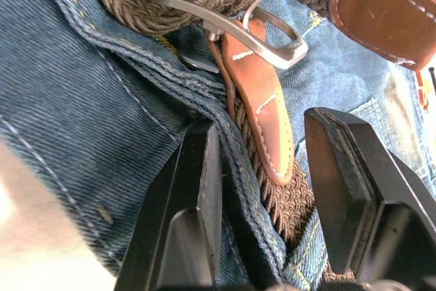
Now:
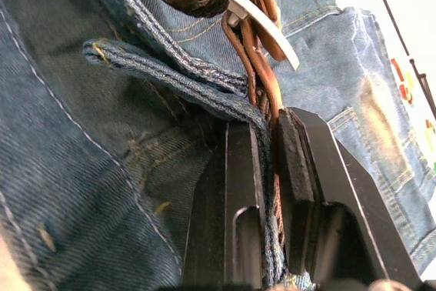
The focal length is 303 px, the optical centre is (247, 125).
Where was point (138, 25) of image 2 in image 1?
moved
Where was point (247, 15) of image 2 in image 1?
moved
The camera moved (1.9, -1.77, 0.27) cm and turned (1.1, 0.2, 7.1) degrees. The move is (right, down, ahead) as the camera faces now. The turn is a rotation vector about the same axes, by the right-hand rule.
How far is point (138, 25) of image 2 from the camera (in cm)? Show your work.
Same point in image 1: it moved, so can't triangulate
Depth ≈ 8.8 cm
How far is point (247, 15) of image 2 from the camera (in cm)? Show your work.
Same point in image 1: it moved, so can't triangulate
Depth ≈ 8.0 cm
